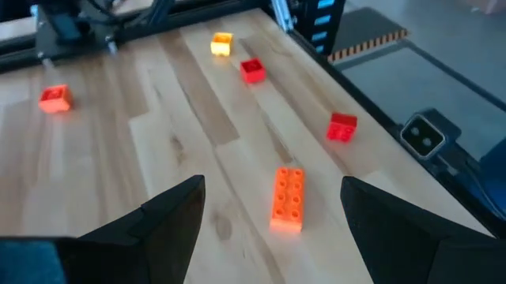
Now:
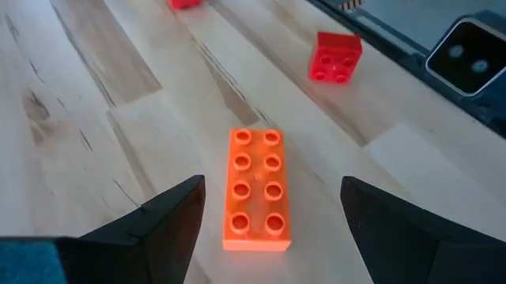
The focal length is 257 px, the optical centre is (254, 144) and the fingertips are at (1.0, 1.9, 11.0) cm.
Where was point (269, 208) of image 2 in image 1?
[293, 207]
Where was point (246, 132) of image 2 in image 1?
[285, 170]
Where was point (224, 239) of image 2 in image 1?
[271, 219]
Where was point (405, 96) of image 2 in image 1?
[385, 153]
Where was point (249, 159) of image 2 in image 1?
[285, 183]
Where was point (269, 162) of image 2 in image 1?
[295, 185]
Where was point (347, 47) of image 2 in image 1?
[348, 123]
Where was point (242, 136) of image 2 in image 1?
[283, 171]
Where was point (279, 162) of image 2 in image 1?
[300, 185]
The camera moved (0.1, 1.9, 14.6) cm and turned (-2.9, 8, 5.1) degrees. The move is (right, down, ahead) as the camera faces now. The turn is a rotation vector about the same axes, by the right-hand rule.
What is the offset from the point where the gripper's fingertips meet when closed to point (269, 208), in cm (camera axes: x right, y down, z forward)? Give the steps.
Match in image 1: (293, 207)
Lens distortion: small, but there's too little parallax to triangulate reliably
Estimated depth ≈ 12.2 cm
Right of the camera = (x - centre x) * depth / focal length = (269 - 254) * 12.2 / 257 = 0.7 cm
Down from the camera = (y - centre y) * depth / focal length = (208 - 144) * 12.2 / 257 = 3.0 cm
From the fingertips = (right, down, depth) - fingertips = (0.7, 3.0, 12.2) - (1.0, 1.9, 11.0) = (-0.3, 1.1, 1.2) cm
Between the fingers? maybe
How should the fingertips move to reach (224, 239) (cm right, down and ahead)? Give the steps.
Match in image 1: (271, 219)
Lens distortion: small
Without the rotation = (271, 219) rotated by (2.9, -8, -5.1) degrees = (241, 205)
Shift in y = 205 - 239 = -34 px
Pixels from centre = 205 - 144 = 61 px
Depth = (focal length * move down - pixels from centre * move ahead) / shift = (257 * 1.9 - 61 * 14.6) / (-34) = (488.3 - 890.6) / (-34) = -402.3 / (-34) = 11.8 cm
Right of the camera = (x - centre x) * depth / focal length = (224 - 254) * 11.8 / 257 = -1.4 cm
Down from the camera = (y - centre y) * depth / focal length = (239 - 144) * 11.8 / 257 = 4.4 cm
From the fingertips = (right, down, depth) - fingertips = (-1.4, 4.4, 11.8) - (1.0, 1.9, 11.0) = (-2.4, 2.5, 0.8) cm
Between the fingers? no
